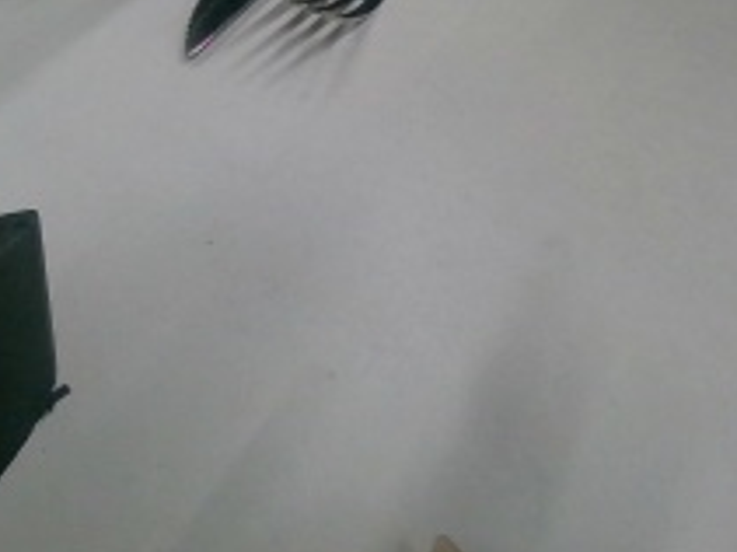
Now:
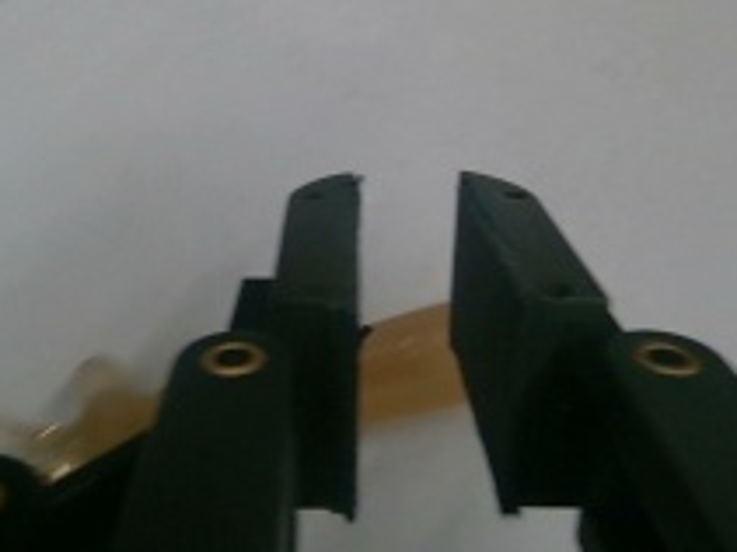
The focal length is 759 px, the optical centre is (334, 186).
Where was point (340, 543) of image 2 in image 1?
out of view
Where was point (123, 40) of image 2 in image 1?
hidden
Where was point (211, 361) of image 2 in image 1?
on the gripper
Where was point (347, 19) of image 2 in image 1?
[271, 199]
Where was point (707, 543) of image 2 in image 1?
on the gripper
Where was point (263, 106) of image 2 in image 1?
[173, 310]
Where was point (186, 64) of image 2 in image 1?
[88, 262]
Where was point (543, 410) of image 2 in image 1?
on the gripper
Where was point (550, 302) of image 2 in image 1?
on the gripper
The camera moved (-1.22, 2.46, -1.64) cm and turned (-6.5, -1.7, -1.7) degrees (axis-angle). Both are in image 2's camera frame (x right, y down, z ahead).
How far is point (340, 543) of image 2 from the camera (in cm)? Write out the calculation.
In image 1: out of view, so can't triangulate
Estimated depth ≈ 12.3 cm
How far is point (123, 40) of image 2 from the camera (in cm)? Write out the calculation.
In image 1: hidden, so can't triangulate
Estimated depth ≈ 17.7 cm
